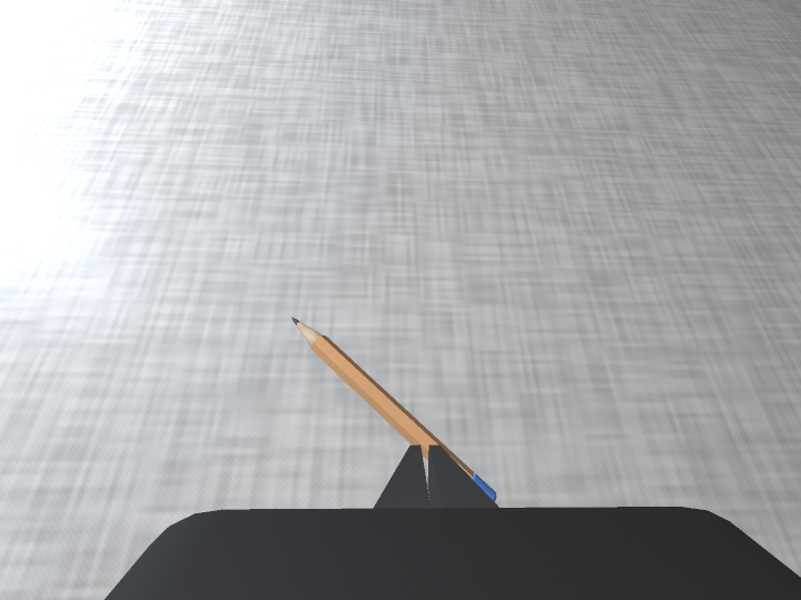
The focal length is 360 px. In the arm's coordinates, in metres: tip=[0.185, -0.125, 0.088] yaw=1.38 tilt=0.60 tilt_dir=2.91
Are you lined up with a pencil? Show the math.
Pencil: at (379, 398)
Spot straight below the gripper: (412, 468)
Gap right in the picture ≈ -0.014 m
Gap up in the picture ≈ 0.027 m
Picture right, in the arm's axes = (cos(yaw), sin(yaw)) = (cos(1.38), sin(1.38)) = (0.190, 0.982)
Picture up, in the arm's axes = (-sin(yaw), cos(yaw)) = (-0.982, 0.190)
Move = gap right × picture right + gap up × picture up = -0.014 × (0.190, 0.982) + 0.027 × (-0.982, 0.190) = (-0.029, -0.009) m
Target = tip + move = (0.185, -0.125) + (-0.029, -0.009) = (0.156, -0.134) m
Distance to move = √((-0.029)² + (-0.009)²) = 0.030 m
Lined up (within 0.02 m)? 0.030 ≥ 0.02, so no
